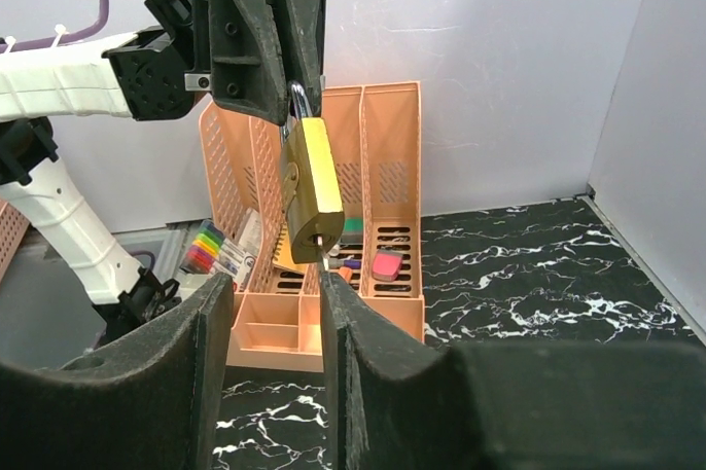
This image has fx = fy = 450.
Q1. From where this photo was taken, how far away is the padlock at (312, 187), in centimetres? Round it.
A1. 15

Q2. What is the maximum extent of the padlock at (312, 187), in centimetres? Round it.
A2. 7

